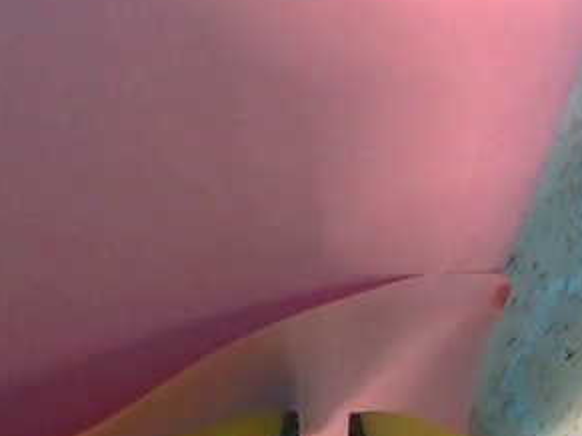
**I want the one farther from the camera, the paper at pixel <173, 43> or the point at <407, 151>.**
point at <407, 151>

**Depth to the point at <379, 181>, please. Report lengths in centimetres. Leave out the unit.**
8.8

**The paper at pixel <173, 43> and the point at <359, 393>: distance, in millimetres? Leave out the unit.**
59

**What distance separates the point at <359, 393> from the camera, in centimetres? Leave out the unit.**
10.4

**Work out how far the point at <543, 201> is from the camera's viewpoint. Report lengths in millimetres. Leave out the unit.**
121

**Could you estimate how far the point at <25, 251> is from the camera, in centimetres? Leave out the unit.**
6.1

